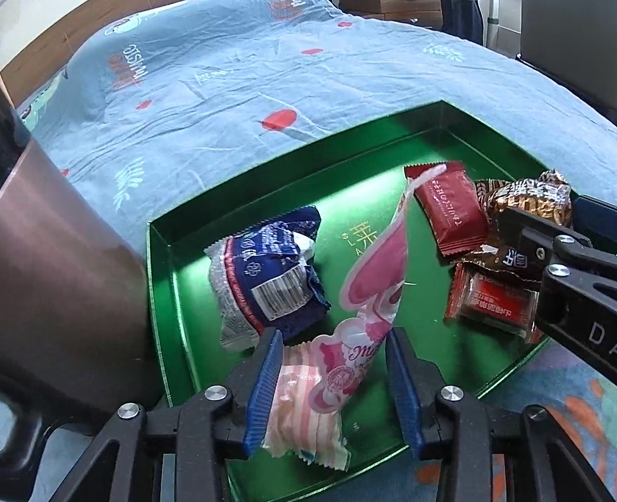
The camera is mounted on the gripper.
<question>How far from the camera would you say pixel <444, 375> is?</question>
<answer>approximately 138 mm</answer>
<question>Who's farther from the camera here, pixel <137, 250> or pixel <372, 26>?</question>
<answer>pixel <372, 26></answer>
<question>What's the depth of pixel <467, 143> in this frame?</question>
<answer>approximately 247 mm</answer>
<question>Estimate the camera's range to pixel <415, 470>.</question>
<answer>approximately 109 mm</answer>
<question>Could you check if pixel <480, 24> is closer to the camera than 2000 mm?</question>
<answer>yes</answer>
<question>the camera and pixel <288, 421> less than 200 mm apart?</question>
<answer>yes</answer>
